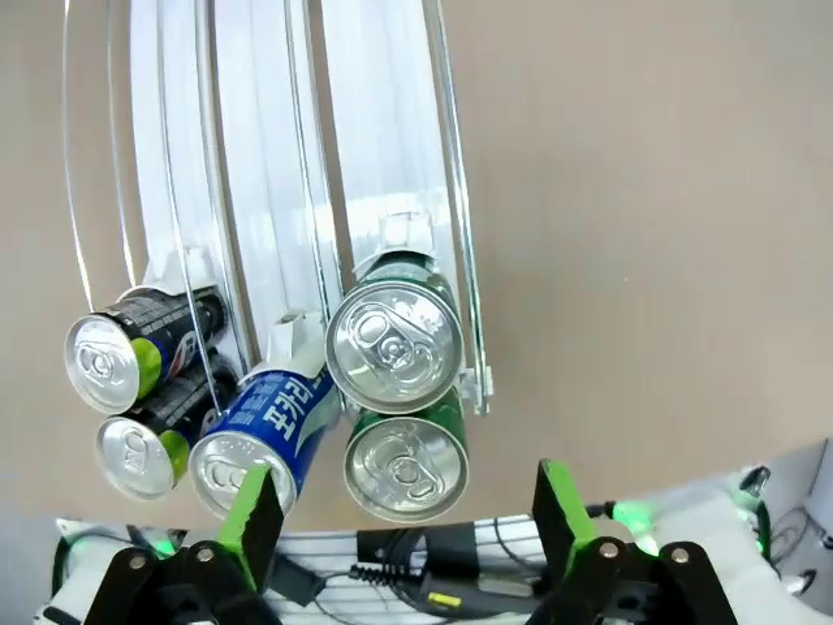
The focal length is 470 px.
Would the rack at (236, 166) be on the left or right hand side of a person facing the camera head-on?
right
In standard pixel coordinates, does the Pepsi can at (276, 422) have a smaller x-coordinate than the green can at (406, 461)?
yes
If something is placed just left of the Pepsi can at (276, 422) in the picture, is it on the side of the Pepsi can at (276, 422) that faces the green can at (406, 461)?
no
